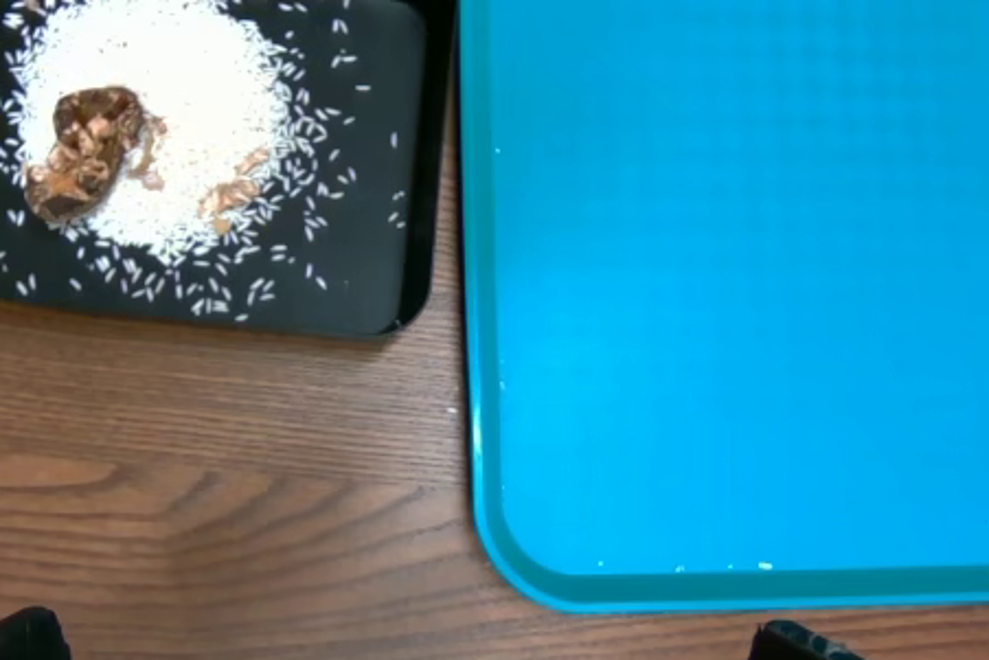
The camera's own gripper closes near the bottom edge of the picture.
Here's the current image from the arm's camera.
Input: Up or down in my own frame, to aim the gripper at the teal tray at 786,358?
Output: Down
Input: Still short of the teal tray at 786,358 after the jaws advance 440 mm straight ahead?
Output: No
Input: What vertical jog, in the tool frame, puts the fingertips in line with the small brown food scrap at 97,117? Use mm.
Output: Up: 47 mm
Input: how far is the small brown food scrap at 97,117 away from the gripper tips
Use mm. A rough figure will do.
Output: 285 mm
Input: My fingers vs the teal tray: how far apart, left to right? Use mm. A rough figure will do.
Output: Right: 180 mm
